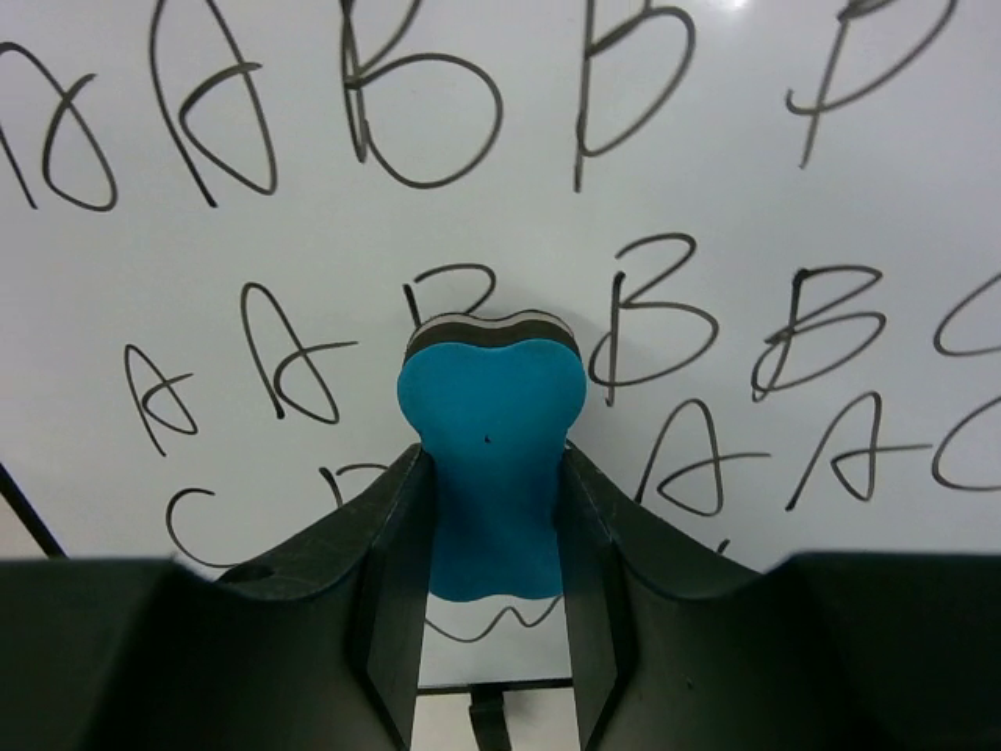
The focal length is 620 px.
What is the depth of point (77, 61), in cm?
12.5
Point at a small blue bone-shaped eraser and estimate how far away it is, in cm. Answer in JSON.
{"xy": [488, 390], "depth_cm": 12.6}
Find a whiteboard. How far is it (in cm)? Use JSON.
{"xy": [770, 262], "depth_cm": 14.9}
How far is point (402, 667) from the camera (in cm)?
10.0
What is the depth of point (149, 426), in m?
0.17
